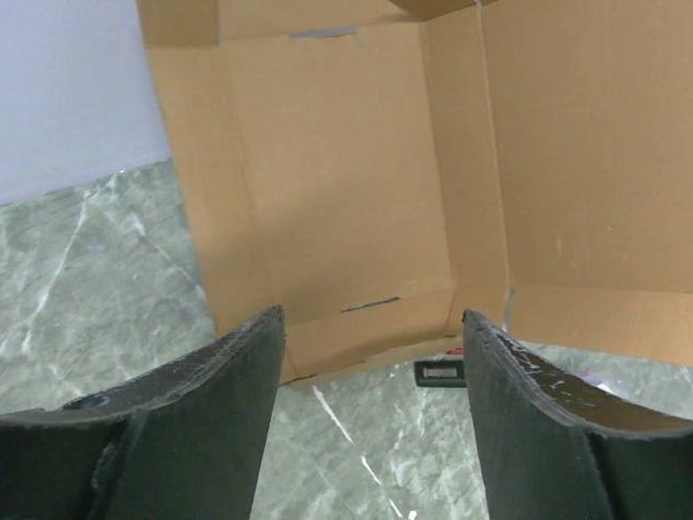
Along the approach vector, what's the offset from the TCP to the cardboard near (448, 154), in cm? 27.2 cm
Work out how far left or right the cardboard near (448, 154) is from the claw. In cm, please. right: 5.6 cm
